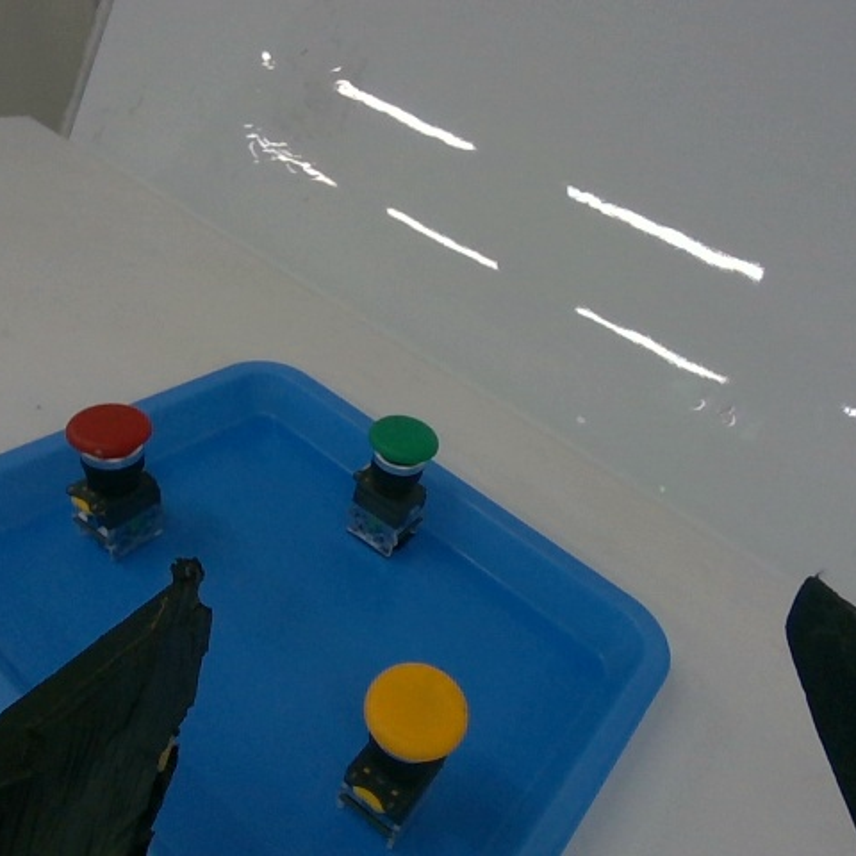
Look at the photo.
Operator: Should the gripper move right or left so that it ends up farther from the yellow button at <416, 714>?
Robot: Right
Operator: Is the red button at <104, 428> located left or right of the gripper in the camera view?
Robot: Left
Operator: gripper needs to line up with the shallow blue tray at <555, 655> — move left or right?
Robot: Right
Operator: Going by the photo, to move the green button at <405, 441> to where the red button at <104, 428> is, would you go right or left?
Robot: Left
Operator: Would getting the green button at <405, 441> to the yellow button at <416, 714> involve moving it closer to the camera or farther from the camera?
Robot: Closer
